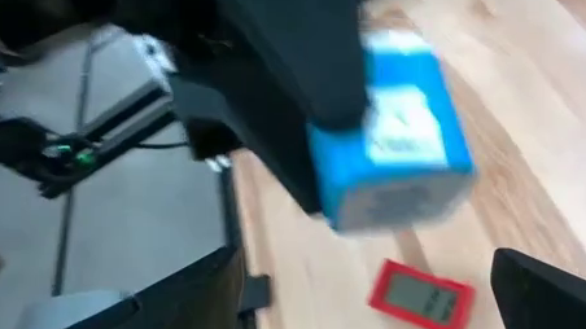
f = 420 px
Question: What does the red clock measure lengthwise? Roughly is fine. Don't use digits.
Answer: Six centimetres

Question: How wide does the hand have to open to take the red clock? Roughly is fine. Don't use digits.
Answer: Three centimetres

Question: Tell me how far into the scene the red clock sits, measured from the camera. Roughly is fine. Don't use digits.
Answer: Twenty-seven centimetres

